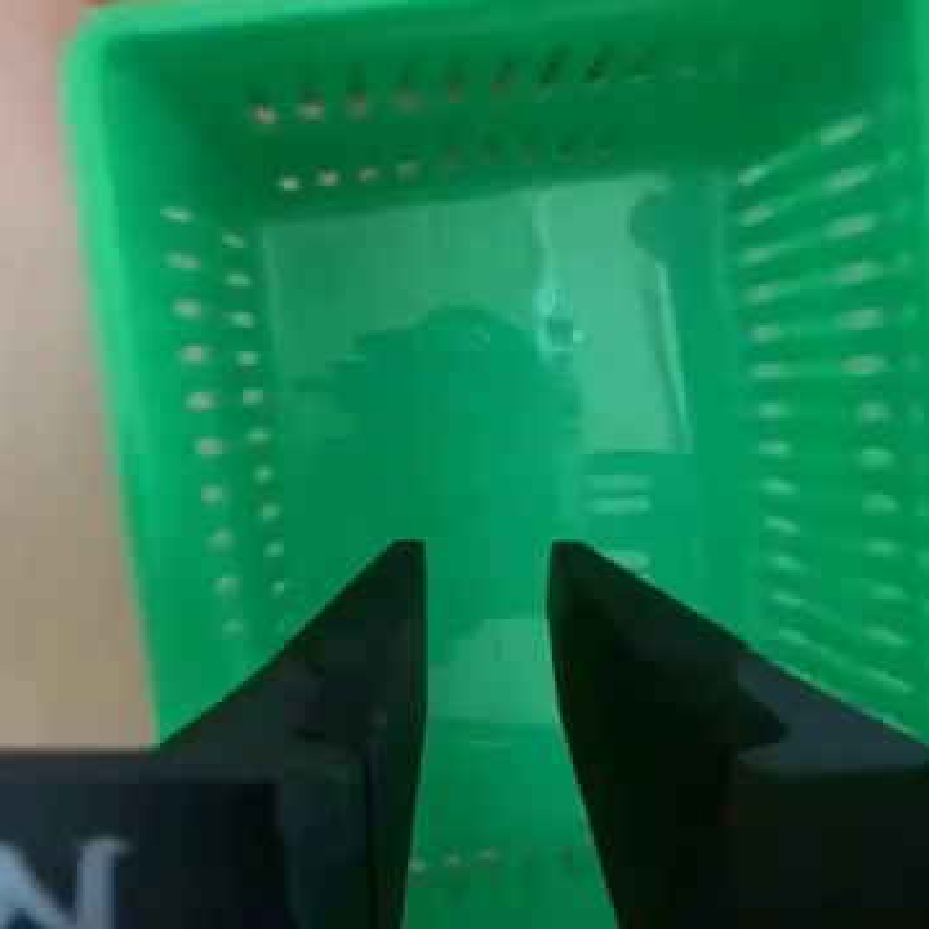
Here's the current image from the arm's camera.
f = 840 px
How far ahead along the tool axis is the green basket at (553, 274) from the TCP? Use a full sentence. The remaining forward travel before the fingers are even with the green basket at (553, 274) is 8.2 centimeters.
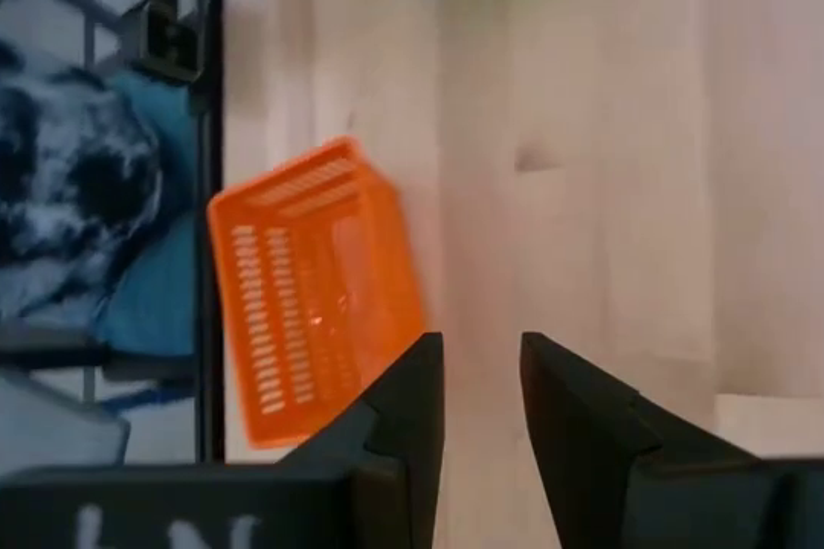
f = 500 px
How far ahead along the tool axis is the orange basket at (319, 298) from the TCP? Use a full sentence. The remaining forward travel before the fingers are even with the orange basket at (319, 298) is 21.5 centimeters.
